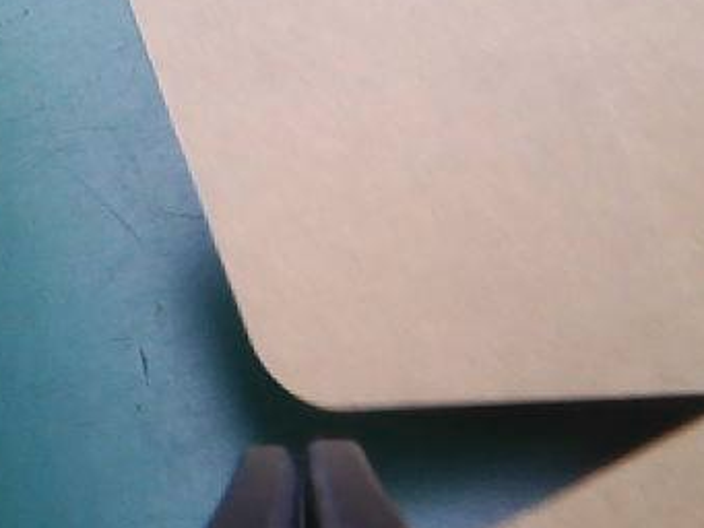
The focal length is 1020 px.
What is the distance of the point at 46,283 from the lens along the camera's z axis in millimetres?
285

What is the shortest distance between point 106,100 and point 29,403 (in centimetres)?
9.8

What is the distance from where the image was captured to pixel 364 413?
0.277 metres

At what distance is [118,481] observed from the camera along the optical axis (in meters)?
0.264

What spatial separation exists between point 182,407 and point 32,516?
1.85 inches

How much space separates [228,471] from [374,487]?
0.556ft

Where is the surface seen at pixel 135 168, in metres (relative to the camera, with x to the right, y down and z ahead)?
(-0.065, -0.029, 0.303)

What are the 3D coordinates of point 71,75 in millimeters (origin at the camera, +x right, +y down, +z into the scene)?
(-88, -59, 316)

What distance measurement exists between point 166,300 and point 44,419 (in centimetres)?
4.6

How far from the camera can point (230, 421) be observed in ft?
0.896

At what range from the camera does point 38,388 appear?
0.273 m

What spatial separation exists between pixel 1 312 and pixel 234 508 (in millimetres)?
202

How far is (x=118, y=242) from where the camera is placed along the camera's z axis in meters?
0.293

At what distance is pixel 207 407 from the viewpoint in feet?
0.900

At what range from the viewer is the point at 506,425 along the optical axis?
278 mm

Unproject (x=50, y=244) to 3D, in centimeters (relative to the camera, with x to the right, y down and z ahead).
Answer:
(-8.7, -0.6, 29.1)

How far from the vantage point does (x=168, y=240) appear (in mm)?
294

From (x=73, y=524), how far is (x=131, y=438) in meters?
0.026
